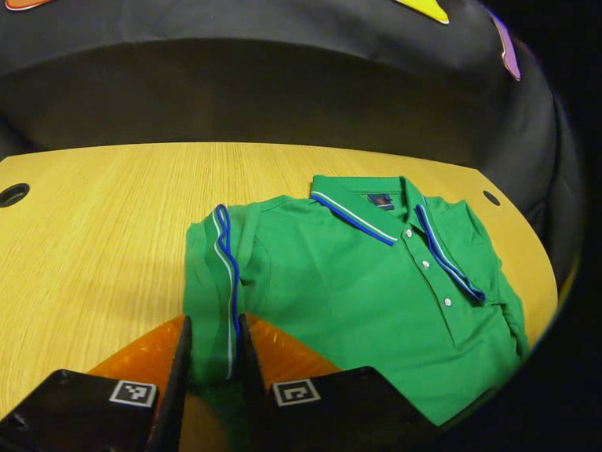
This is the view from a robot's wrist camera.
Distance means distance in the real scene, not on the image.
Straight-line distance, point (x=21, y=180) to point (x=355, y=306): 43.3 centimetres.
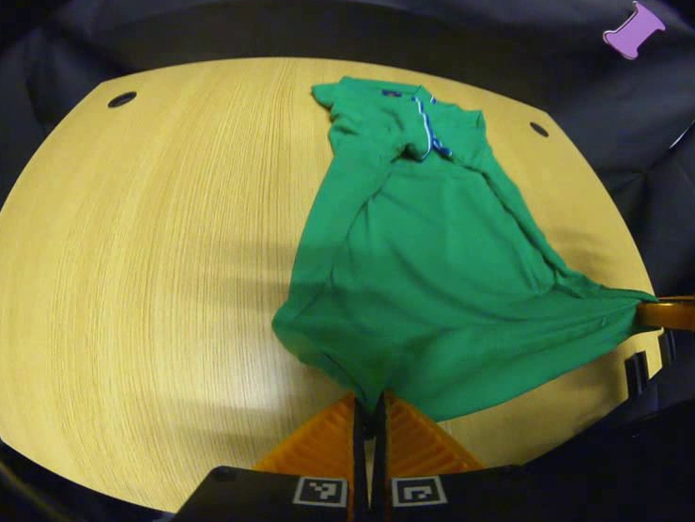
Straight-line distance, point (x=454, y=462) to point (x=421, y=452): 1.4 centimetres.
